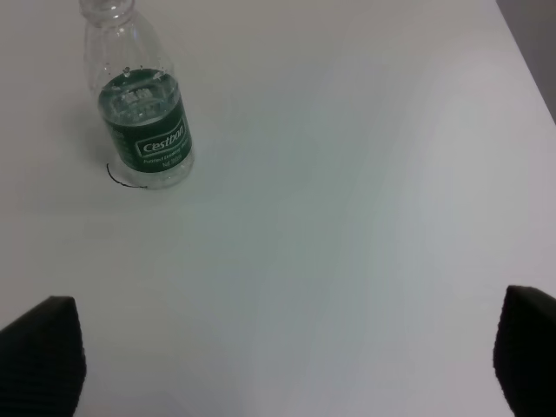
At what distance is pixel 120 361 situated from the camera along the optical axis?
35.1 centimetres

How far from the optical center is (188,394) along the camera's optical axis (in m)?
0.338

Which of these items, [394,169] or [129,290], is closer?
[129,290]

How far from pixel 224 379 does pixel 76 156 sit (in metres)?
0.243

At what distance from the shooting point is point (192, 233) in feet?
1.356

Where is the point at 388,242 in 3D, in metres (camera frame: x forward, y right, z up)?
(0.406, 0.087, -0.024)

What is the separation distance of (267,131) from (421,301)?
206mm

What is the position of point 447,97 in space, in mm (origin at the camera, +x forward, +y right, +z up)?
(506, 165, 109)

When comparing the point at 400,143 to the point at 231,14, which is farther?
the point at 231,14

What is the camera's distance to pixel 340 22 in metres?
0.581

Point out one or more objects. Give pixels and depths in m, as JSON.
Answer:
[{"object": "bench", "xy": [347, 218], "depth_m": 0.421}, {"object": "bottle", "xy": [143, 130], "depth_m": 0.380}]

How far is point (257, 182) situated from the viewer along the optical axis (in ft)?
1.456

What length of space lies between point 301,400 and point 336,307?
0.070 metres

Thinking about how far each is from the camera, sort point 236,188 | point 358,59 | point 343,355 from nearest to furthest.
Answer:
point 343,355
point 236,188
point 358,59

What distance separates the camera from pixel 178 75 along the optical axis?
1.735 ft

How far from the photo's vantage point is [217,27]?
1.894ft

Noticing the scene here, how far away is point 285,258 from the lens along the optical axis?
15.68 inches

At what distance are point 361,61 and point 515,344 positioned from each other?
0.465 metres
